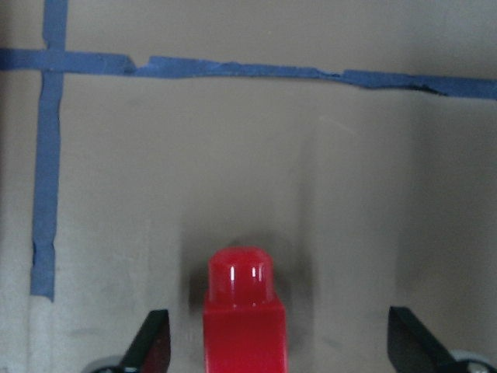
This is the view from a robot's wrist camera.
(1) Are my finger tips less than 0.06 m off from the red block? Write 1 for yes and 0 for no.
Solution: 1
